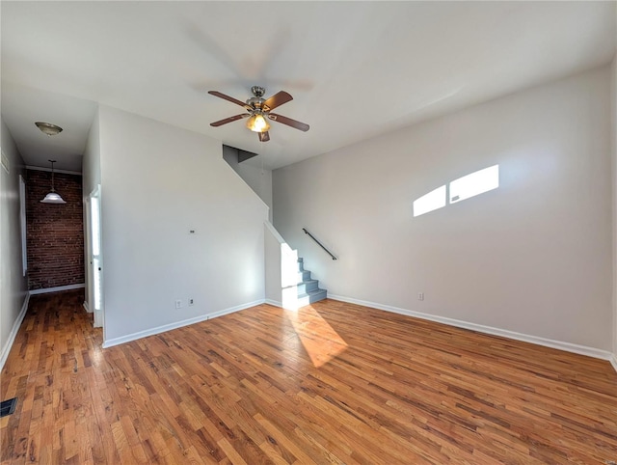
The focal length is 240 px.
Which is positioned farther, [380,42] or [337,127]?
[337,127]

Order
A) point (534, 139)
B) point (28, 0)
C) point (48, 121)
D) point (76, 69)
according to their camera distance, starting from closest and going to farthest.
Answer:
point (28, 0) < point (76, 69) < point (534, 139) < point (48, 121)

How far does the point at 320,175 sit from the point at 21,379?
494 cm

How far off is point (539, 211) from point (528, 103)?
1.31m

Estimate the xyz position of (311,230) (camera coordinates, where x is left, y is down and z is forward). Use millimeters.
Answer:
(-76, -54, 5430)

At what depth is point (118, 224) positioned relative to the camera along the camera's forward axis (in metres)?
3.16

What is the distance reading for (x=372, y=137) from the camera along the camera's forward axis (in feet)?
14.2

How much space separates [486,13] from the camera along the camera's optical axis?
1.88 m

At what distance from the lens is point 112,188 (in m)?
3.12

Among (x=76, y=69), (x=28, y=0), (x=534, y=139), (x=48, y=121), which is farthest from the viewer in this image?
(x=48, y=121)

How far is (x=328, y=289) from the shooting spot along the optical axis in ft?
16.9

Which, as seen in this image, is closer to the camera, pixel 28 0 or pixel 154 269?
pixel 28 0

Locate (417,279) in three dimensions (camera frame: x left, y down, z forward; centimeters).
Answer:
(-174, 74, 386)

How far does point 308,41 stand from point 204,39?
2.91 feet

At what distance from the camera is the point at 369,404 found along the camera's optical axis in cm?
196

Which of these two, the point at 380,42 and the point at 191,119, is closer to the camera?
the point at 380,42

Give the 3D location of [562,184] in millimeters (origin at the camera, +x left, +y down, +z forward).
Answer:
(-2883, -542, 2754)

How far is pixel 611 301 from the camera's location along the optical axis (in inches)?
99.7

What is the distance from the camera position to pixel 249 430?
5.67 ft

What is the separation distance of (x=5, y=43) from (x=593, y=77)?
563cm

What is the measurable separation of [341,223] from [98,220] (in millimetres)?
3814

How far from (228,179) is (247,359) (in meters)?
2.97

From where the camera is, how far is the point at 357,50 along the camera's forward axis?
7.32ft
